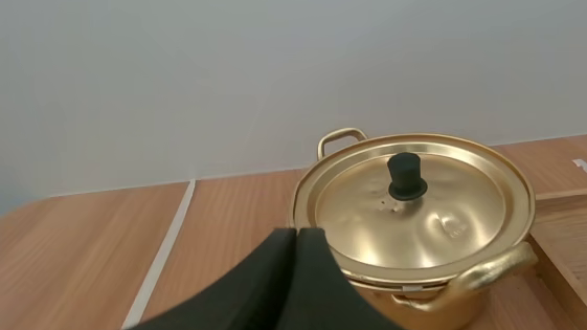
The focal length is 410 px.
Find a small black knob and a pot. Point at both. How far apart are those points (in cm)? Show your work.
Small black knob: pixel (408, 185), depth: about 28.3 cm
Pot: pixel (426, 215), depth: about 27.1 cm
Offset in the image plane: about 2.1 cm
Depth offset = 28.3 - 27.1 = 1.2 cm
Straight-line distance = sqrt(offset in the image plane^2 + depth offset^2) = sqrt(2.1^2 + 1.2^2) = 2.4 cm
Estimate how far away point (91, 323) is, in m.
0.310
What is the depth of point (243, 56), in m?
0.443
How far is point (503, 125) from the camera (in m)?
0.507
